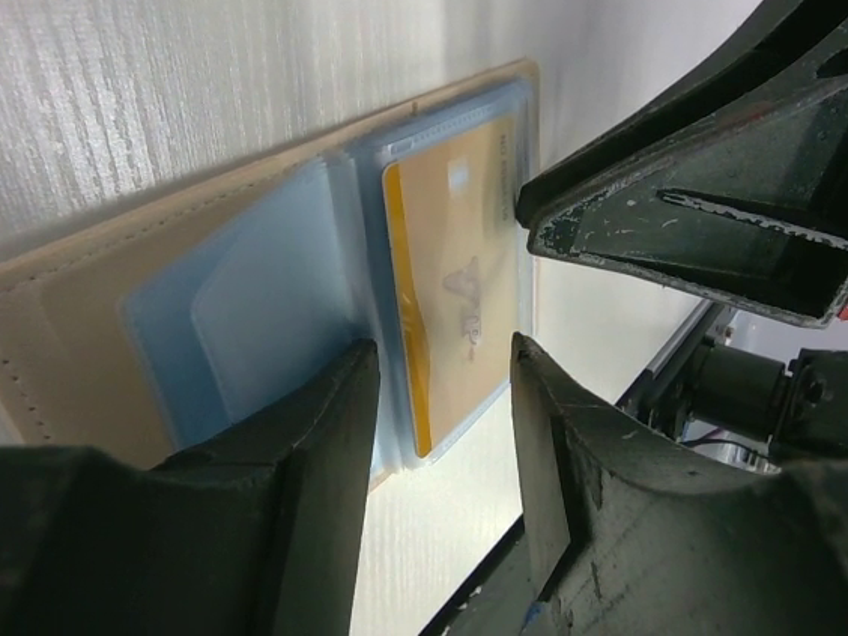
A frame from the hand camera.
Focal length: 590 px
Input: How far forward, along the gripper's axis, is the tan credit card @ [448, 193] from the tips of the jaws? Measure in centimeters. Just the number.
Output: 3.5
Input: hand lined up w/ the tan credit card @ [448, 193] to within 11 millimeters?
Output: No.
